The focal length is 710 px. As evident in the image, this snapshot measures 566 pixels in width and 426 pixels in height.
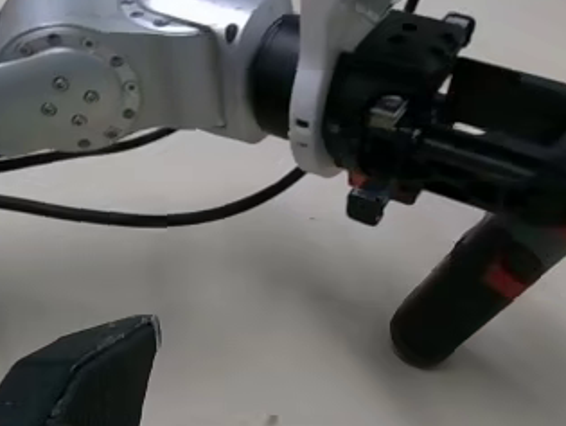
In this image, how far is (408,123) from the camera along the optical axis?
232mm

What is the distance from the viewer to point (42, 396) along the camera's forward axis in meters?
0.07

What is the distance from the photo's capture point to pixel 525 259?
25.9 centimetres

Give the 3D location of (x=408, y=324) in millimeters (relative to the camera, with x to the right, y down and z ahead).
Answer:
(57, 50, 311)

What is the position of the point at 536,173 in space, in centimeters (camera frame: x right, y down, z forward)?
(8.2, -1.3, 22.6)

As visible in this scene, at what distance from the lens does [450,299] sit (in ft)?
0.95

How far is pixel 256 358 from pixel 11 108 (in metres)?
0.15

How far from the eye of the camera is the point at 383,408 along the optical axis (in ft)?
1.00

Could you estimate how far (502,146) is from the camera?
0.757 ft

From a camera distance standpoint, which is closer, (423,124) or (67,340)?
(67,340)

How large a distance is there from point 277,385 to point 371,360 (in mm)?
46

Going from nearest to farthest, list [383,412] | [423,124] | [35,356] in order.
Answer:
[35,356], [423,124], [383,412]

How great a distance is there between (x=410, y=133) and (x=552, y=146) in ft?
0.16

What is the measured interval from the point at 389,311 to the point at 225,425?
100mm

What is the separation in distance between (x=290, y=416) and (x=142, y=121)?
0.14m

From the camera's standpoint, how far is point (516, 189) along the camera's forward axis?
0.750ft

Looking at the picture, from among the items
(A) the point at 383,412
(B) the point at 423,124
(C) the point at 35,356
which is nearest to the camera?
(C) the point at 35,356

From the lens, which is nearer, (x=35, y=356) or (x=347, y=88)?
(x=35, y=356)

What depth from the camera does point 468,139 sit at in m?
0.23

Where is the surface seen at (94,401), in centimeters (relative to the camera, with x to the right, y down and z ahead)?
(-2.1, 2.1, 7.8)

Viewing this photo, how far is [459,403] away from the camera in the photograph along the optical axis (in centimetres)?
30.7

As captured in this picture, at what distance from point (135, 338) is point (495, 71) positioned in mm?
208
